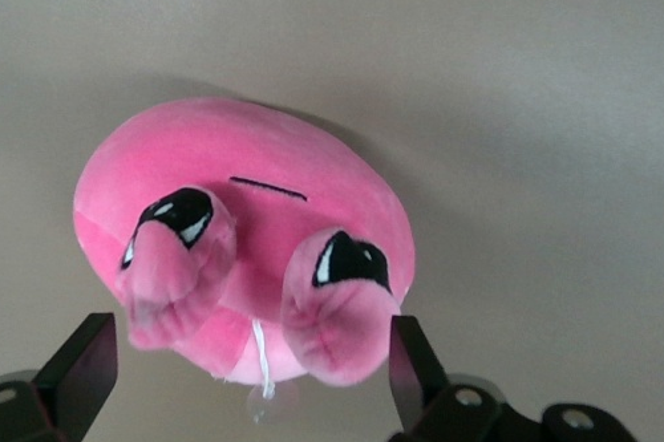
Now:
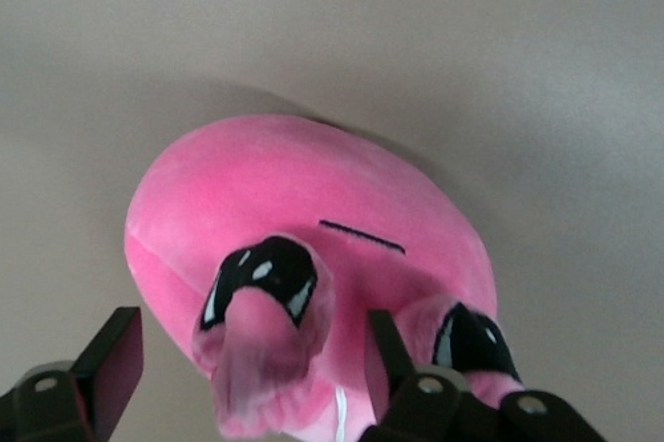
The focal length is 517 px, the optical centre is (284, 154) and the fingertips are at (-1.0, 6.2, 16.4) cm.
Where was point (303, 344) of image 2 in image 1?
[194, 264]
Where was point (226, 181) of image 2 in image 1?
[151, 151]
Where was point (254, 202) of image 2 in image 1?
[174, 166]
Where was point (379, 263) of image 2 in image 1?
[281, 209]
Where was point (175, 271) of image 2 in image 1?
[112, 234]
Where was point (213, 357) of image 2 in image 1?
[127, 286]
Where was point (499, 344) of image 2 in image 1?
[375, 262]
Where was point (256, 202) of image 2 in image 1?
[176, 166]
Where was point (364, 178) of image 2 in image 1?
[272, 140]
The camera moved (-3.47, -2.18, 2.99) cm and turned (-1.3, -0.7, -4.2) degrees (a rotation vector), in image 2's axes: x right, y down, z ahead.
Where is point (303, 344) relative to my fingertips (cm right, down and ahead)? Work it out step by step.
In image 1: (194, 264)
Lens distortion: small
With the camera's turn undone = (194, 264) rotated by (1.3, 0.7, 4.2) degrees = (194, 245)
Parallax in x = 194 - 303 = -109 px
Pixels from centre = 194 - 284 = -90 px
Depth = (focal length · move right - pixels from centre · move ahead) / parallax = (517 · (-3.47) - (-90) · 2.99) / (-109) = (-1793.99 - (-269.1)) / (-109) = -1524.89 / (-109) = 14.0 cm
Right of the camera = (x - centre x) · depth / focal length = (303 - 284) · 14.0 / 517 = 0.5 cm
Down from the camera = (y - centre y) · depth / focal length = (344 - 154) · 14.0 / 517 = 5.1 cm
Offset = (right, down, depth) - fingertips = (0.5, 5.1, 14.0) - (-1.0, 6.2, 16.4) = (1.5, -1.1, -2.4) cm
Would the fingertips close on that exact spot? maybe
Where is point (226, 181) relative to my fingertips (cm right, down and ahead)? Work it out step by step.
In image 1: (151, 151)
Lens distortion: small
With the camera's turn undone = (151, 151) rotated by (1.3, 0.7, 4.2) degrees = (159, 130)
Parallax in x = 159 - 226 = -67 px
Pixels from centre = 159 - 284 = -125 px
Depth = (focal length · move right - pixels from centre · move ahead) / parallax = (517 · (-3.47) - (-125) · 2.99) / (-67) = (-1793.99 - (-373.75)) / (-67) = -1420.24 / (-67) = 21.2 cm
Right of the camera = (x - centre x) · depth / focal length = (226 - 284) · 21.2 / 517 = -2.4 cm
Down from the camera = (y - centre y) · depth / focal length = (181 - 154) · 21.2 / 517 = 1.1 cm
Offset = (right, down, depth) - fingertips = (-2.4, 1.1, 21.2) - (-1.0, 6.2, 16.4) = (-1.4, -5.1, 4.8) cm
Would the fingertips close on that exact spot? no
